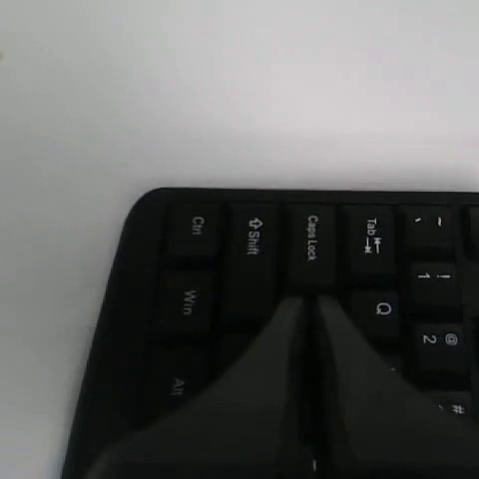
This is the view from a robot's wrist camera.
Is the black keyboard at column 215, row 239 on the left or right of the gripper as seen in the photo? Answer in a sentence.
With the gripper as reference, the black keyboard at column 215, row 239 sits to the left.
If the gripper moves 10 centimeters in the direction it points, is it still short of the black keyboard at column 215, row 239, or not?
no
